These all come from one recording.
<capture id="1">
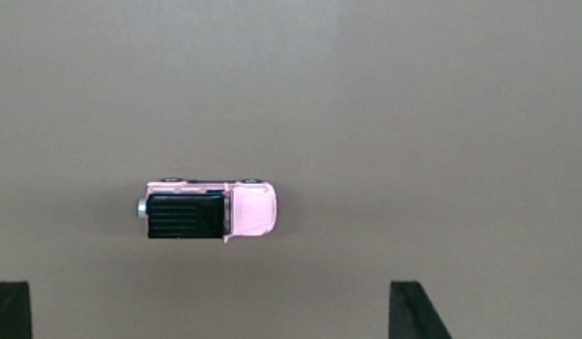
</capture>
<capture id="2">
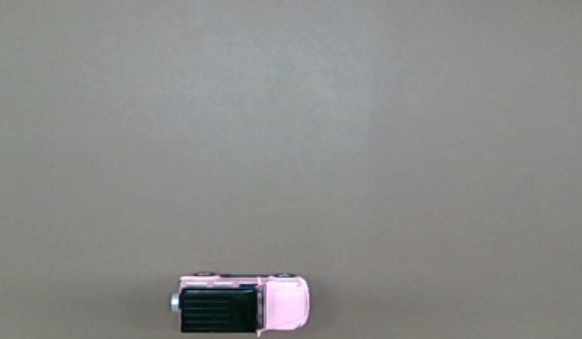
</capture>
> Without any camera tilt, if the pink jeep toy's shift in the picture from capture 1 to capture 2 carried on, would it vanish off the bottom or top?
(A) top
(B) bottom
B
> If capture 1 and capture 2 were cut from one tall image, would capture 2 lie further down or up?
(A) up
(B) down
A
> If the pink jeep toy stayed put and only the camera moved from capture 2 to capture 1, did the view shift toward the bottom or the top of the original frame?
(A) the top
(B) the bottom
B
